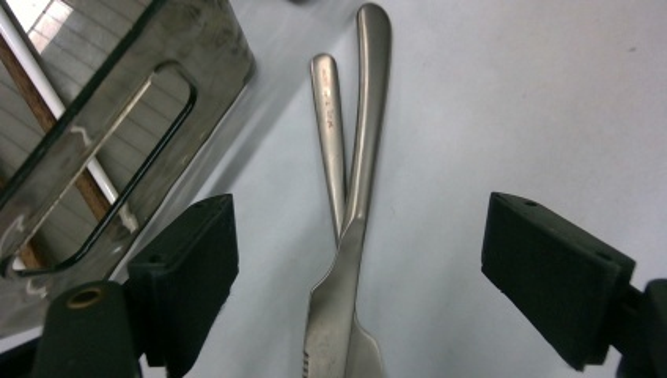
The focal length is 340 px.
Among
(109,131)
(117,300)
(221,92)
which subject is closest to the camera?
(117,300)

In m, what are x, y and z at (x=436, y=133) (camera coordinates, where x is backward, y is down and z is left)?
(-0.166, -0.028, -0.050)

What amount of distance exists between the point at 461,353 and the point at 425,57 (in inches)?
5.60

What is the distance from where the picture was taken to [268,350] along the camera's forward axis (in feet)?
0.51

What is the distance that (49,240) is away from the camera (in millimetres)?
160

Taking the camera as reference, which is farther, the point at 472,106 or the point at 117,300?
the point at 472,106

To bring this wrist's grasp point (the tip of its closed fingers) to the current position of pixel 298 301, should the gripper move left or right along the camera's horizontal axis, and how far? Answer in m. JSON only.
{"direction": "left", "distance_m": 0.026}

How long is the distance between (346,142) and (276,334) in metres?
0.10

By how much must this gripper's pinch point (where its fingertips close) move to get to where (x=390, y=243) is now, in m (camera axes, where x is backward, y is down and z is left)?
(-0.047, 0.018, -0.018)

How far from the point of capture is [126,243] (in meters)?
0.15

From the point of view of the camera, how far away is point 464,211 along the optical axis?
16.2 centimetres

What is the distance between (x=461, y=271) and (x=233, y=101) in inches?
5.34

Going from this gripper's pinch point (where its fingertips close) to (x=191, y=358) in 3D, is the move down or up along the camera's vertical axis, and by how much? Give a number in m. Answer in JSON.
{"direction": "down", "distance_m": 0.028}

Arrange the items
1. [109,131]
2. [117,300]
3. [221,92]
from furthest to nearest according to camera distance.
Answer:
[221,92] → [109,131] → [117,300]

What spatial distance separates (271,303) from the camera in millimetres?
159

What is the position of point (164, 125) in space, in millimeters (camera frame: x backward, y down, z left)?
(-166, -31, 82)

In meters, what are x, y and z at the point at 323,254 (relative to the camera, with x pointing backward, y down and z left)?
(-0.161, 0.030, 0.005)

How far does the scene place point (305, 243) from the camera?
6.36 inches

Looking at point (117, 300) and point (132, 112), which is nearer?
point (117, 300)

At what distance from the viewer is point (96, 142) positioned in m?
0.10

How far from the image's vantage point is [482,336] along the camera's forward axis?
0.16 meters

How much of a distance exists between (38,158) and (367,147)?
4.74 inches

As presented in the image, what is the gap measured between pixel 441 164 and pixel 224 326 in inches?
5.03

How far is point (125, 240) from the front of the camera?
15.0 cm

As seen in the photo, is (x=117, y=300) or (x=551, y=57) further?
(x=551, y=57)

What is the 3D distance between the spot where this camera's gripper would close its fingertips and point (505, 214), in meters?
0.04

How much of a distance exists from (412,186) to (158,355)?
0.413 feet
